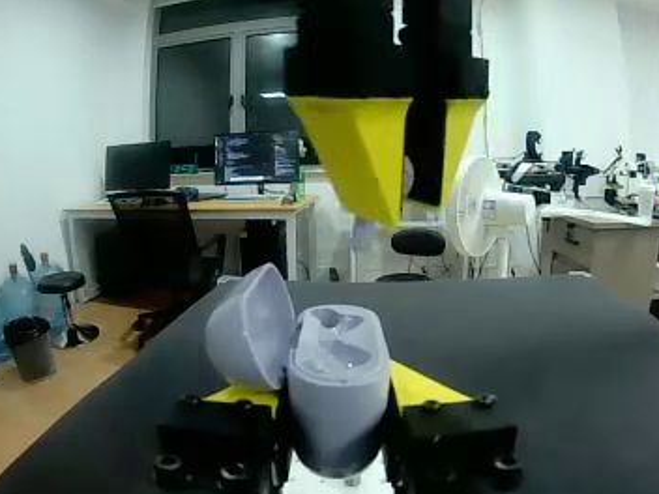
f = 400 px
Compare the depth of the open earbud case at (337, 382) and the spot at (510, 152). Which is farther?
spot at (510, 152)
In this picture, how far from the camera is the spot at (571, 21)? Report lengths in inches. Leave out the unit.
85.8
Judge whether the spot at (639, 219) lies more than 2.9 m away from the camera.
Nope
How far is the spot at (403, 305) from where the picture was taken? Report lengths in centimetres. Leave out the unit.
56.5
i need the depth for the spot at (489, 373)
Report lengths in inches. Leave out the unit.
14.2
